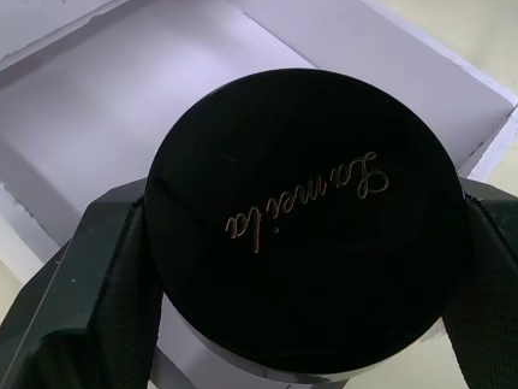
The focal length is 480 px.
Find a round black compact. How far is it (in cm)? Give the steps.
Location: (307, 230)
Endpoints: (232, 83), (379, 360)
Size in pixels = √((379 − 232)² + (360 − 83)²) = 314 px
Actual size ≈ 4.8 cm
Depth = focal length × actual size ÷ size in pixels = 480 × 4.8 ÷ 314 = 7.3 cm
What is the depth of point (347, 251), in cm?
7.2
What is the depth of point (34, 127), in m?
0.155
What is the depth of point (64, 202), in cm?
14.4
